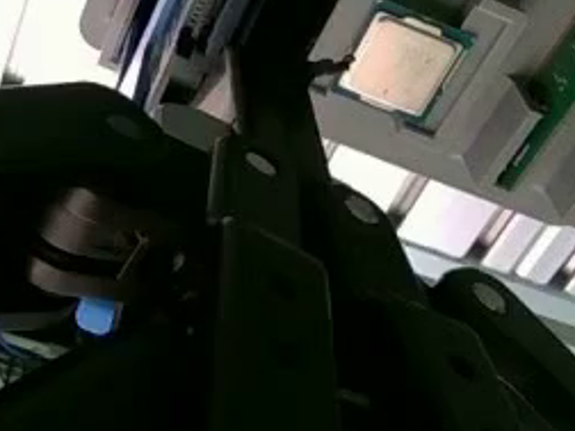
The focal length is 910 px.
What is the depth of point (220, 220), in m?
0.102
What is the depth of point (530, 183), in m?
0.339
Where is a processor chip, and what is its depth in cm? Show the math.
Position in the image: (398, 71)
Edges: (379, 106), (423, 21)
Size in the image = sqrt((423 - 379)^2 + (106 - 21)^2) = 96 px
Physical size: about 3.2 cm
Depth = focal length * physical size / size in the image = 910 * 3.2 / 96 = 30.3 cm
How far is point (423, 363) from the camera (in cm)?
9.0
